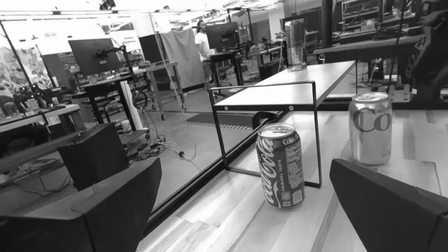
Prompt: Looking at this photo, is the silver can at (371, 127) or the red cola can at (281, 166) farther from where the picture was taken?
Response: silver can

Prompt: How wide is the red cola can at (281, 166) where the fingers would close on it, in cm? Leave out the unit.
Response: 6.0

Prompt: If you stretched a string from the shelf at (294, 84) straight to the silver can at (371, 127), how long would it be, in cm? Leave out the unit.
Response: 15.1

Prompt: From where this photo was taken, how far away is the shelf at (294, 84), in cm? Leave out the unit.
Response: 43.0

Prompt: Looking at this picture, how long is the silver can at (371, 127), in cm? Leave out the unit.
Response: 12.9

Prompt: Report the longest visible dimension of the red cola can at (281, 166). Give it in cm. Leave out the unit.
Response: 13.0

